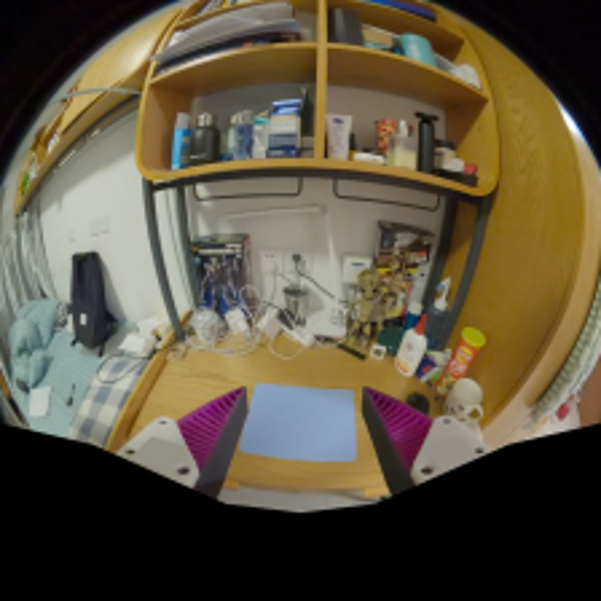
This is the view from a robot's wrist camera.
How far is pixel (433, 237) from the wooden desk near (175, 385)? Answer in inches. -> 35.5in.
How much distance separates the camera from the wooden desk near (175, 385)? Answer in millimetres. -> 586mm.
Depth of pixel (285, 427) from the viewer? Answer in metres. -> 0.496m.
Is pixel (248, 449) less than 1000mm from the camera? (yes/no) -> Yes.
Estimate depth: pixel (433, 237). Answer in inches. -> 25.0in.
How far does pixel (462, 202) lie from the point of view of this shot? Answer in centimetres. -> 55.9cm.
